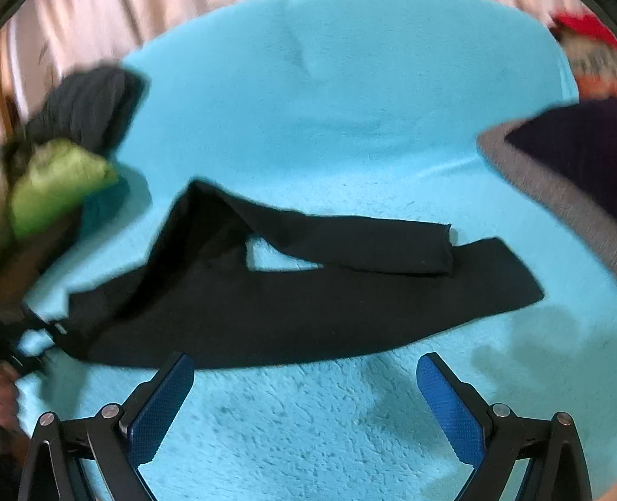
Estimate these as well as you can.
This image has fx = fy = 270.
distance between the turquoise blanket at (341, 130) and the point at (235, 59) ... 28.0 cm
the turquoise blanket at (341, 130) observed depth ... 50.8 cm
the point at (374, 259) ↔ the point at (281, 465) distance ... 22.5 cm
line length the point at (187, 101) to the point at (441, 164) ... 57.8 cm
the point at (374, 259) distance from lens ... 29.1 cm
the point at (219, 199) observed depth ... 34.6 cm
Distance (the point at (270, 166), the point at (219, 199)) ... 23.5 cm
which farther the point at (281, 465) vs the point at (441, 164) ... the point at (441, 164)
